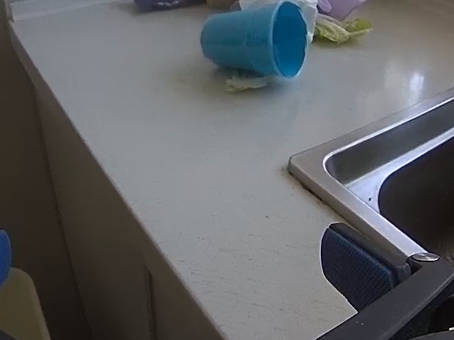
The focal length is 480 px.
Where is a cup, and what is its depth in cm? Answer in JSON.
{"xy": [266, 40], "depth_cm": 38.9}
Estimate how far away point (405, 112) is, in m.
0.37
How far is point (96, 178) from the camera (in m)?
0.34
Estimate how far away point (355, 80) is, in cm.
42.9
